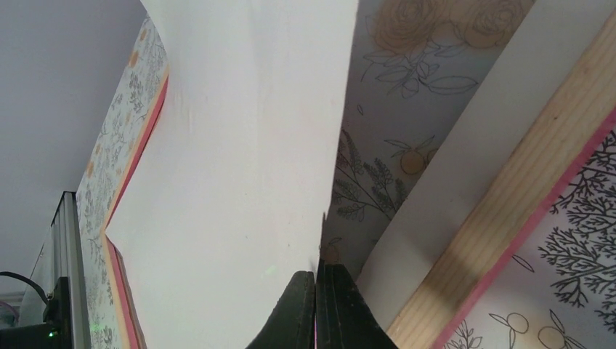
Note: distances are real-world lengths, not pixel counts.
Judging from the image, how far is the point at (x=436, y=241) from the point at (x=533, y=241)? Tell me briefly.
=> ~3.2 cm
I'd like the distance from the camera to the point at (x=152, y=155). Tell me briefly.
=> It's roughly 32.1 cm from the lens.
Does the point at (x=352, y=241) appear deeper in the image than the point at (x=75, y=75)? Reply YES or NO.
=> NO
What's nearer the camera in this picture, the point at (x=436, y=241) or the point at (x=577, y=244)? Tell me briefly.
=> The point at (x=577, y=244), I think.
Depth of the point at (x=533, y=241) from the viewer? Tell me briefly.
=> Somewhere near 10.4 cm.
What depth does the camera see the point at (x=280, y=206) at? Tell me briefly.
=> It's roughly 19.0 cm from the lens.
